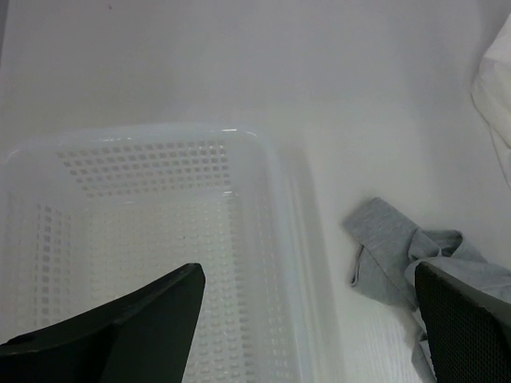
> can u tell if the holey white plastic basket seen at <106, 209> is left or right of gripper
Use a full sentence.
Horizontally, the holey white plastic basket seen at <106, 209> is offset from the gripper to the left.
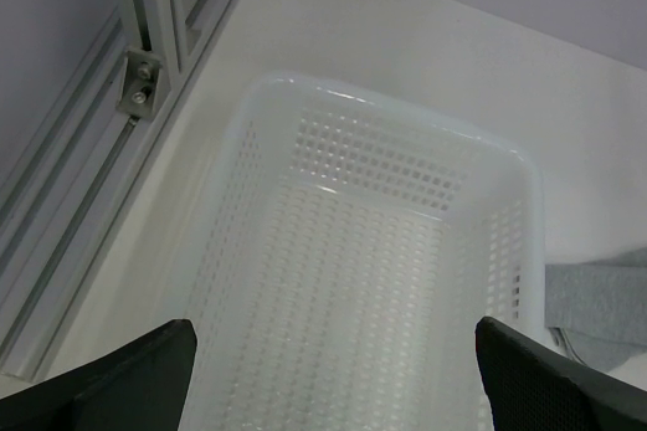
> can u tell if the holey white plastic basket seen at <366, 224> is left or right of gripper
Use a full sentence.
Horizontally, the holey white plastic basket seen at <366, 224> is offset from the gripper to the right.
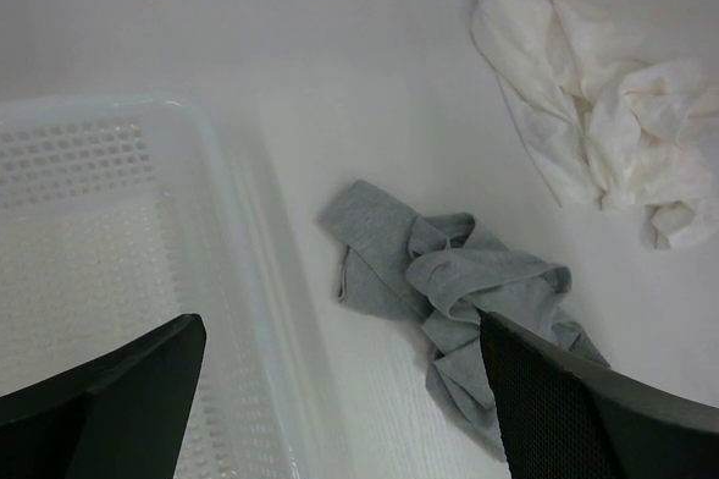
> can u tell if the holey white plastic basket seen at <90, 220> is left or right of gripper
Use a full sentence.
Horizontally, the holey white plastic basket seen at <90, 220> is offset from the gripper to the left.
